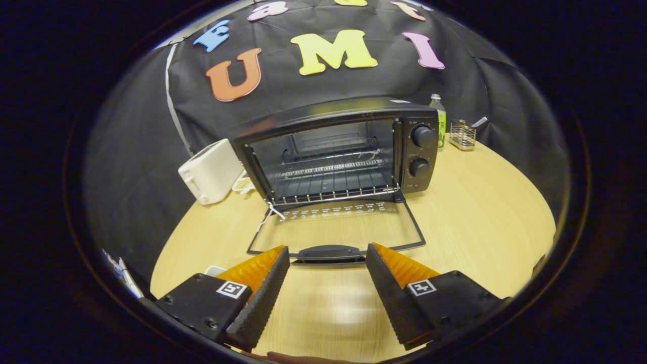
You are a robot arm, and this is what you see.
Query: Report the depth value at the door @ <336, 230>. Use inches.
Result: 10.4 in
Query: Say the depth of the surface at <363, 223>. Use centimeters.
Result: 26.4 cm
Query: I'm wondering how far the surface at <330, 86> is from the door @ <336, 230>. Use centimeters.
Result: 67.4 cm
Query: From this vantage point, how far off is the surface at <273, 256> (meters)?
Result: 0.119 m
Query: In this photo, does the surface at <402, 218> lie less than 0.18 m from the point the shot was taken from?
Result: Nope
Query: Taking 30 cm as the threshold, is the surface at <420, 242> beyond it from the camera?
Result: Nope
